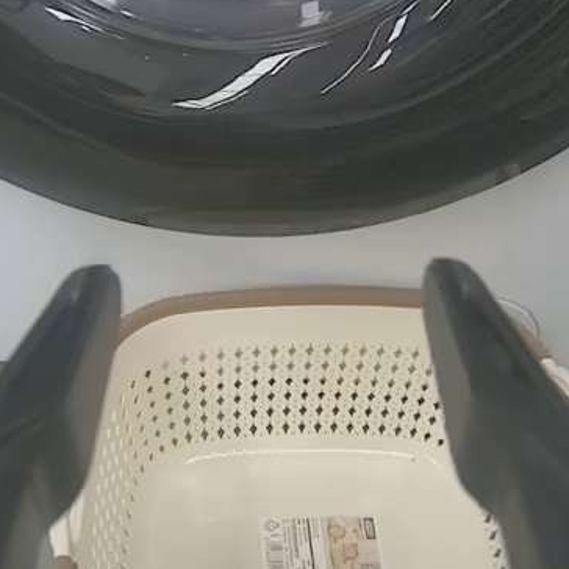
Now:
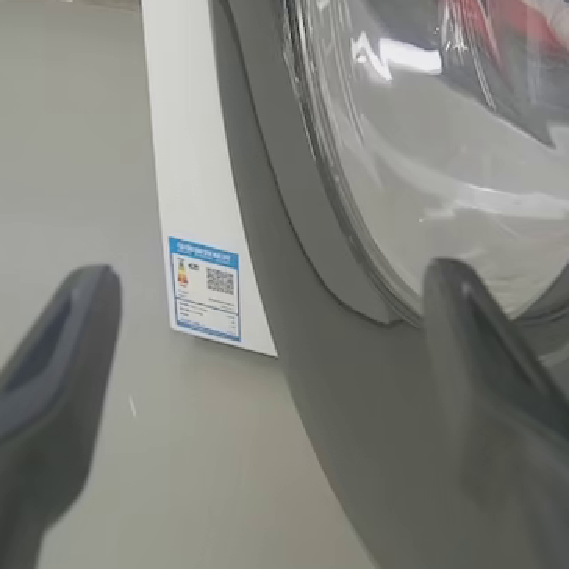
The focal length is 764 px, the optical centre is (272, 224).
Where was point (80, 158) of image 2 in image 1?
out of view
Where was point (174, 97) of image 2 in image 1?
out of view
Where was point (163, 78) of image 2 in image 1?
out of view
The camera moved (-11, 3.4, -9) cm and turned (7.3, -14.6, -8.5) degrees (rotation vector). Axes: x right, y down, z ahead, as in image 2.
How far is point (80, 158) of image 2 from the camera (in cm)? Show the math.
Match in image 1: out of view, so can't triangulate
Depth by eye ≈ 101.4 cm
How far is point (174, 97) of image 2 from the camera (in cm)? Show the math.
Match in image 1: out of view, so can't triangulate
Depth by eye ≈ 57.5 cm
